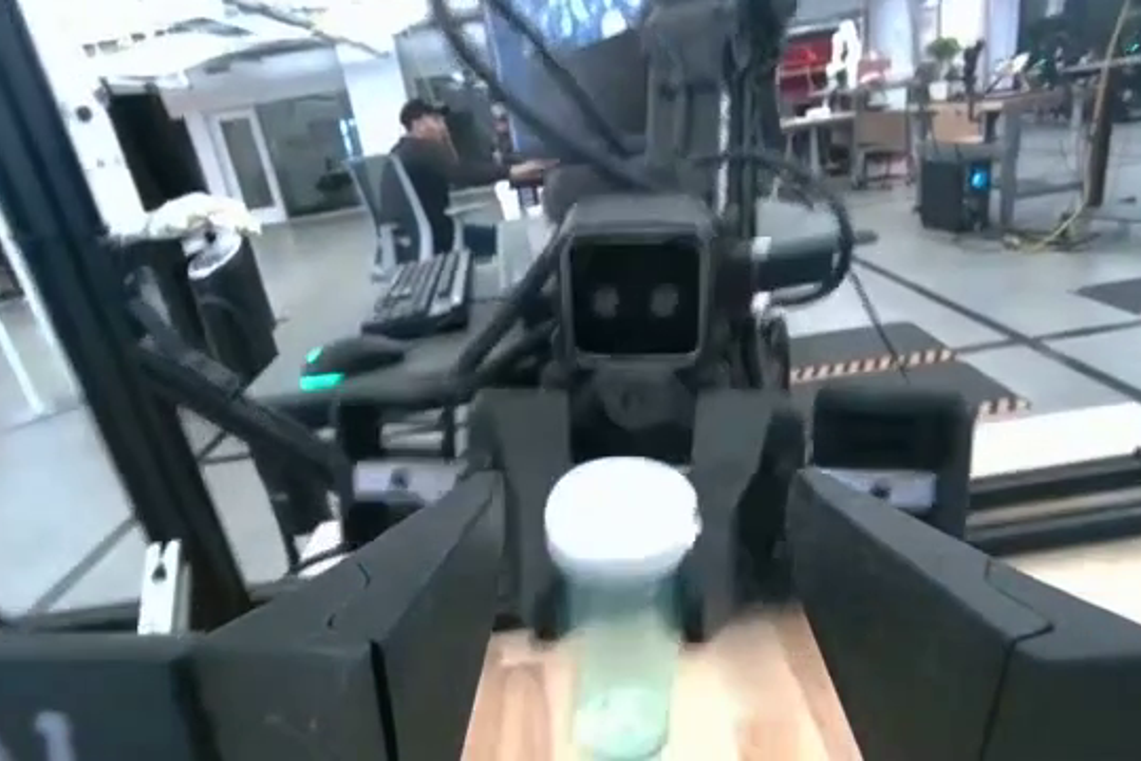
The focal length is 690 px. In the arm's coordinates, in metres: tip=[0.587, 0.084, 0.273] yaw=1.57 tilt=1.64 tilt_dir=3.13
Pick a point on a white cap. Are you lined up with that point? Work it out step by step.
White cap: pixel (622, 510)
Going straight down, the gripper lands at: (659, 550)
Error right in the image ~ -0.005 m
Error up in the image ~ 0.009 m
Image right, in the arm's axes = (cos(yaw), sin(yaw)) = (cos(1.57), sin(1.57)) = (0.001, 1.000)
Image up, in the arm's axes = (-sin(yaw), cos(yaw)) = (-1.000, 0.001)
Move = error right * image right + error up * image up = -0.005 * (0.001, 1.000) + 0.009 * (-1.000, 0.001) = (-0.009, -0.005) m
Target = tip + move = (0.587, 0.084) + (-0.009, -0.005) = (0.578, 0.079) m
Length of the move = sqrt((-0.009)**2 + (-0.005)**2) = 0.010 m
Lined up (within 0.02 m)? 0.010 < 0.02, so yes
